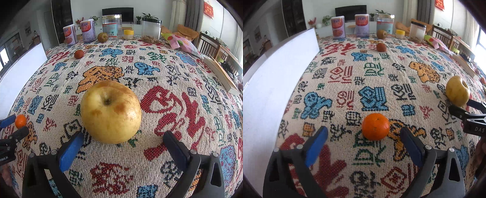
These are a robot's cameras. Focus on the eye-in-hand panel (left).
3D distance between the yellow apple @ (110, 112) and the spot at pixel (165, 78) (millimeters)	134
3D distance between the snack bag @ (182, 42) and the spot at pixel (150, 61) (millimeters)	238
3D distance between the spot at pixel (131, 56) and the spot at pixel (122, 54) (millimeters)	32
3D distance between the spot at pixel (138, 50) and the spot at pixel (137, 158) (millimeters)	290
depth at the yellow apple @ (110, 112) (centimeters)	7
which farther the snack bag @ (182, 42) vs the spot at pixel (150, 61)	snack bag @ (182, 42)
